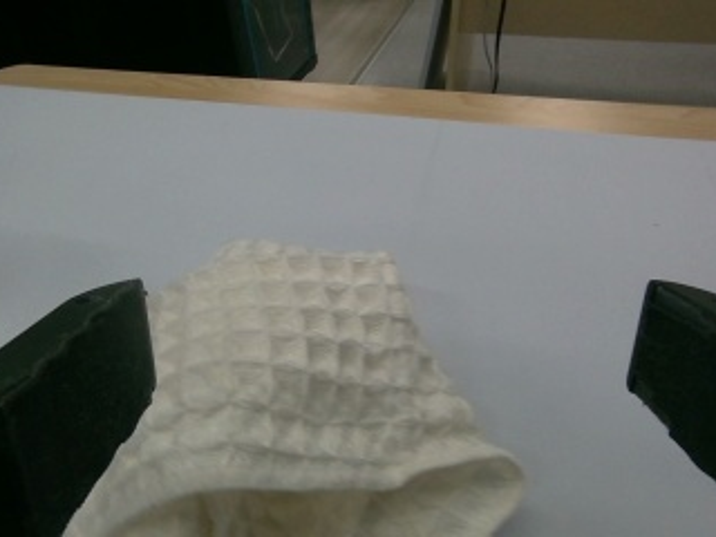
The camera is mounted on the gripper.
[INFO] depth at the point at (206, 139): 14.2 inches
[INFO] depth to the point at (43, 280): 10.2 inches
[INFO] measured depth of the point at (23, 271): 10.4 inches
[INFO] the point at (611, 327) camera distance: 8.4 inches
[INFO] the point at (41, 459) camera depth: 2.3 inches
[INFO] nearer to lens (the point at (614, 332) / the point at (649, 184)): the point at (614, 332)
